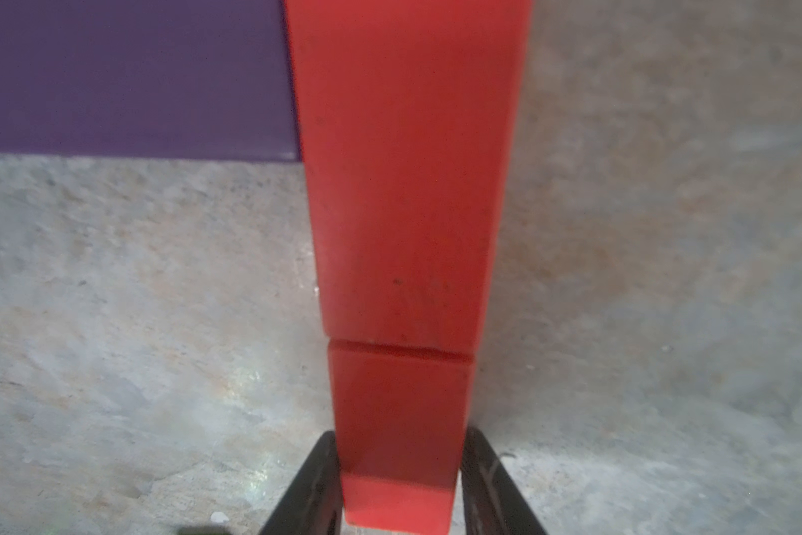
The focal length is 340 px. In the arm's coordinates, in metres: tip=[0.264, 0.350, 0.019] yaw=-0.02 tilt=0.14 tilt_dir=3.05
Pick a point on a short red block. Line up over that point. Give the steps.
Short red block: pixel (398, 402)
Where the gripper would land: (404, 441)
Offset right in the image ~ 0.000 m
Offset up in the image ~ 0.029 m
Image right, in the arm's axes = (cos(yaw), sin(yaw)) = (cos(-0.02), sin(-0.02)) = (1.000, -0.020)
Image up, in the arm's axes = (-sin(yaw), cos(yaw)) = (0.020, 1.000)
Move = offset right * image right + offset up * image up = 0.000 * (1.000, -0.020) + 0.029 * (0.020, 1.000) = (0.001, 0.029) m
Goal = tip + move = (0.264, 0.350) + (0.001, 0.029) = (0.265, 0.379) m
Length of the move = sqrt(0.001**2 + 0.029**2) = 0.029 m
Lined up before moving (within 0.02 m)? 0.029 >= 0.02, so no
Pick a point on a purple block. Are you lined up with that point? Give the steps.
Purple block: pixel (111, 36)
Where the gripper would land: (404, 441)
Offset right in the image ~ -0.039 m
Offset up in the image ~ 0.091 m
Image right, in the arm's axes = (cos(yaw), sin(yaw)) = (cos(-0.02), sin(-0.02)) = (1.000, -0.020)
Image up, in the arm's axes = (-sin(yaw), cos(yaw)) = (0.020, 1.000)
Move = offset right * image right + offset up * image up = -0.039 * (1.000, -0.020) + 0.091 * (0.020, 1.000) = (-0.037, 0.092) m
Goal = tip + move = (0.264, 0.350) + (-0.037, 0.092) = (0.227, 0.442) m
Length of the move = sqrt((-0.037)**2 + 0.092**2) = 0.099 m
Lined up (within 0.02 m)? 0.099 >= 0.02, so no
